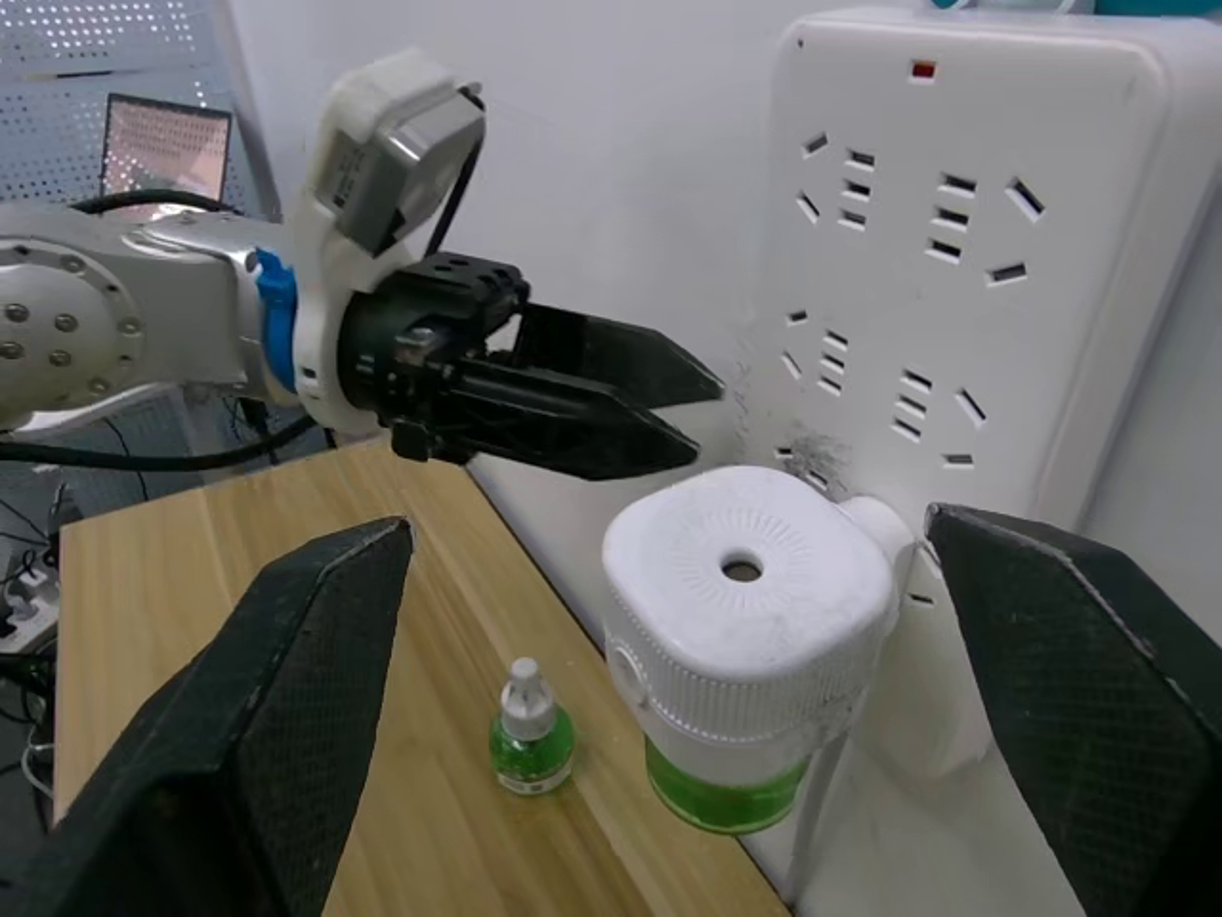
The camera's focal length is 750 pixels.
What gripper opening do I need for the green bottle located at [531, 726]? 1.6 in
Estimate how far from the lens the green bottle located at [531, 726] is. 13.9 in
